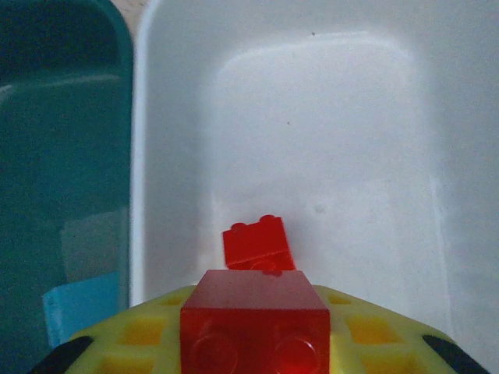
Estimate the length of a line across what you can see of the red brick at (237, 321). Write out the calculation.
Actual size ≈ 3.0 cm
Edge pixels: (181, 321), (330, 321)
Size in pixels = 330 - 181 = 149 px
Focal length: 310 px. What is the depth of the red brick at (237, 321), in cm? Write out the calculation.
Depth = focal length * actual size / size in pixels = 310 * 3.0 / 149 = 6.2 cm
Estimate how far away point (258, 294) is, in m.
0.071
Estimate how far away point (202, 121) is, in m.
0.188
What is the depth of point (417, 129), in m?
0.176
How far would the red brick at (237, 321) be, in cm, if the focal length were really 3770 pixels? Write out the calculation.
Depth = focal length * actual size / size in pixels = 3770 * 3.0 / 149 = 75.9 cm
